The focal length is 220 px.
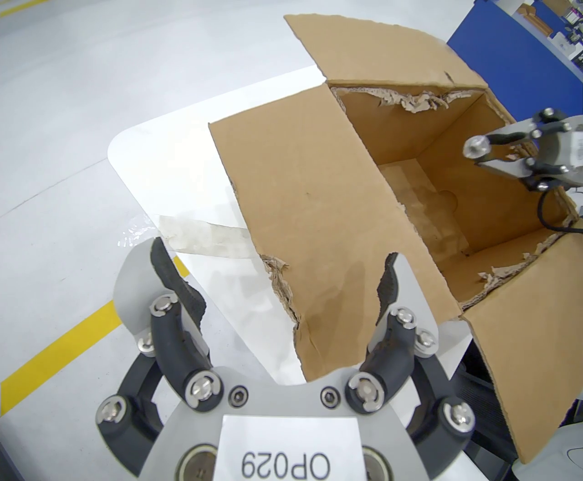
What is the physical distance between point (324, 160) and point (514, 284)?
19.6cm

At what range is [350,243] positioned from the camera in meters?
0.16

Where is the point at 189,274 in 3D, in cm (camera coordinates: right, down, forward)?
(-11.9, 3.8, 27.3)

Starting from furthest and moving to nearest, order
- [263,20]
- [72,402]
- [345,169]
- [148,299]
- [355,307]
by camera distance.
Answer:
[263,20], [72,402], [345,169], [355,307], [148,299]

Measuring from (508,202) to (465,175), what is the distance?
0.08 m

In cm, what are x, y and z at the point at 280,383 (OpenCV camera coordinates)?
(-0.4, 16.2, 25.1)

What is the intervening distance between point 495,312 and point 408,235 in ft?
0.32

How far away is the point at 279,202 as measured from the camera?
164mm

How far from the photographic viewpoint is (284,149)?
176 millimetres

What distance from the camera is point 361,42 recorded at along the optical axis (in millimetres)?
243

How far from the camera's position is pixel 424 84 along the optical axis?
0.25 metres

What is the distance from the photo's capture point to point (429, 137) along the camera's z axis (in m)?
0.36

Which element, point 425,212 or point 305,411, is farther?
point 425,212

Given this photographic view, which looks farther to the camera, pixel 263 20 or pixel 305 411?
pixel 263 20

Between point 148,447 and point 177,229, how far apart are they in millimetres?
266

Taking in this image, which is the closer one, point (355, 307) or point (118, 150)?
point (355, 307)

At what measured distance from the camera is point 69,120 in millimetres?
346

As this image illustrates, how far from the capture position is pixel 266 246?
156 millimetres

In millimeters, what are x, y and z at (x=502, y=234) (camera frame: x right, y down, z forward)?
(355, -17, 334)

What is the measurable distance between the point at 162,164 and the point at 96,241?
141mm

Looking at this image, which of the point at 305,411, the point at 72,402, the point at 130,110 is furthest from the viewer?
the point at 130,110

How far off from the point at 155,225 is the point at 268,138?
198mm

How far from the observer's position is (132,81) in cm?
40.4
